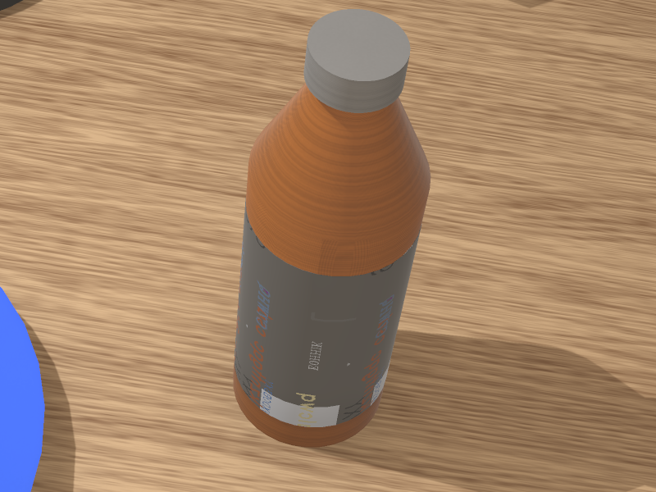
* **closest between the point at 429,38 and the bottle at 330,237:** The bottle at 330,237
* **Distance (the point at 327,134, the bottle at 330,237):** 0.034 metres
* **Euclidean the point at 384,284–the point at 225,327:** 0.120 metres
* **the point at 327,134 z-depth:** 0.411 metres
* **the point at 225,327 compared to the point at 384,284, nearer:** The point at 384,284
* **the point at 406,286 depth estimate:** 0.476 metres
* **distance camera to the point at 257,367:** 0.498 metres
